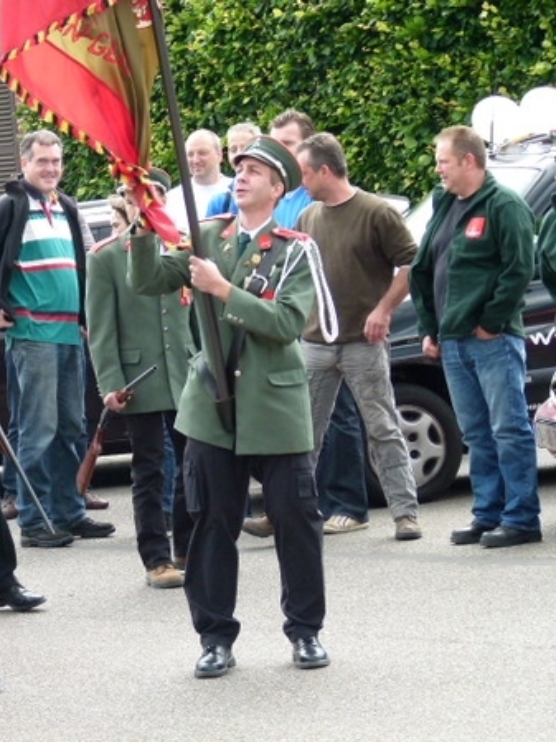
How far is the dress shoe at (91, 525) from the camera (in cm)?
1702.4
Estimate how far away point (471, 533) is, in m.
16.12
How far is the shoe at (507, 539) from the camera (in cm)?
1582.0
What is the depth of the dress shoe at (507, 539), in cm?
1582.0
